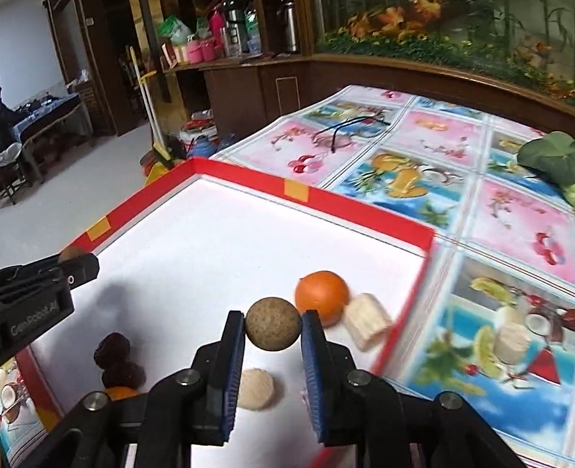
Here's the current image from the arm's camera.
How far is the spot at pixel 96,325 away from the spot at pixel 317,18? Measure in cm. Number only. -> 149.1
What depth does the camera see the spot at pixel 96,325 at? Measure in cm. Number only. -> 19.2
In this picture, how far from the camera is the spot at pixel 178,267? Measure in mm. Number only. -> 234
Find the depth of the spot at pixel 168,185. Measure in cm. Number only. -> 30.7
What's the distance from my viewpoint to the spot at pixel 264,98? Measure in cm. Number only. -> 139.3
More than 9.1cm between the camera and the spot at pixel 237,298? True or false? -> True
